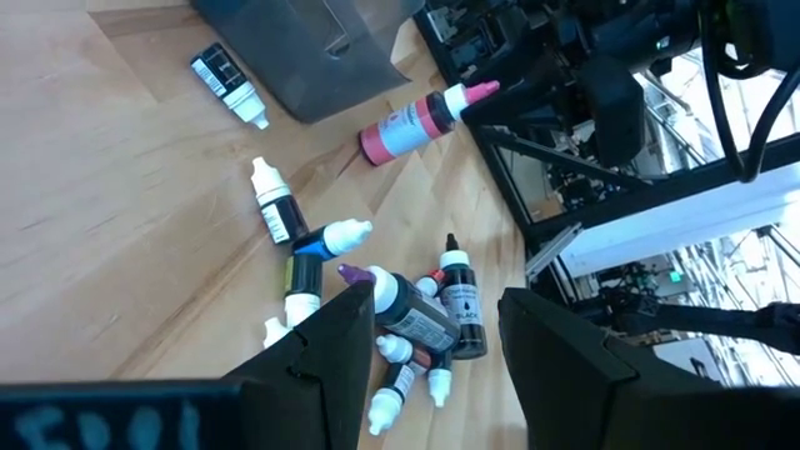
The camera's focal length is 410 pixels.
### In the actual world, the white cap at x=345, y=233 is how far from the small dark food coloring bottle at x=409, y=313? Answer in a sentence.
That's roughly 6.6 cm.

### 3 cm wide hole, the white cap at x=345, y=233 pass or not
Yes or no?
Yes.

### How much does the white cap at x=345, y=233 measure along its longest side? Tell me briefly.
Looks like 2.2 cm.

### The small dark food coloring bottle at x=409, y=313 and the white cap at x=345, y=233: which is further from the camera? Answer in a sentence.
The more distant is the small dark food coloring bottle.

